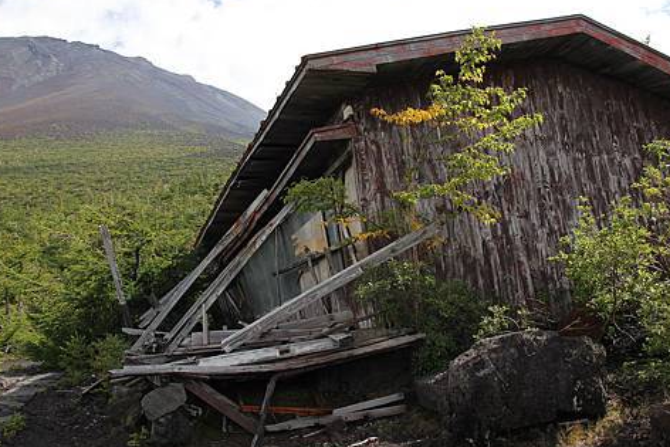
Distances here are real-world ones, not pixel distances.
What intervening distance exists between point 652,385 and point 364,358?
318cm

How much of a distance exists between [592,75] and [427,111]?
352 cm

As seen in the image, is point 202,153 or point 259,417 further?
point 202,153

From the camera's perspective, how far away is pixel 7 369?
1703cm

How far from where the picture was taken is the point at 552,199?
8.96m

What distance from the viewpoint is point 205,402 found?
310 inches

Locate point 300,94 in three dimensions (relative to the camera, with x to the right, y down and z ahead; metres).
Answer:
(-0.46, -1.71, 8.42)

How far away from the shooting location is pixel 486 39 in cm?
767

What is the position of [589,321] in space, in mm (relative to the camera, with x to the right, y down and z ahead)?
(2677, 1026, 6775)

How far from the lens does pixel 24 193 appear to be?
133ft

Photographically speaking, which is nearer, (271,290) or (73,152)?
(271,290)

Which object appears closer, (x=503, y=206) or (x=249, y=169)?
(x=503, y=206)

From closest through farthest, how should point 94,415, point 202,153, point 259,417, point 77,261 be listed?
point 259,417
point 94,415
point 77,261
point 202,153

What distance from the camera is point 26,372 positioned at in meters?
15.8

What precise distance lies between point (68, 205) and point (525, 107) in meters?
32.6

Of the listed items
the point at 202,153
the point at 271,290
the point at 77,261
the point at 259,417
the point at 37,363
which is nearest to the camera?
the point at 259,417

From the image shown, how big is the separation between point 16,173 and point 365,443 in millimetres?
47426

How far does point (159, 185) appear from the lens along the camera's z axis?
134 ft

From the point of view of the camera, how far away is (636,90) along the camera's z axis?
9834 mm

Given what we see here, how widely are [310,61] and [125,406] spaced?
16.5ft

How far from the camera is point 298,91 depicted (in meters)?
8.30

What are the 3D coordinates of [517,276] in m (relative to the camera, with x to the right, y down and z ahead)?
(2.43, 0.70, 8.56)

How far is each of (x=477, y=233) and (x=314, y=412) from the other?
312 cm
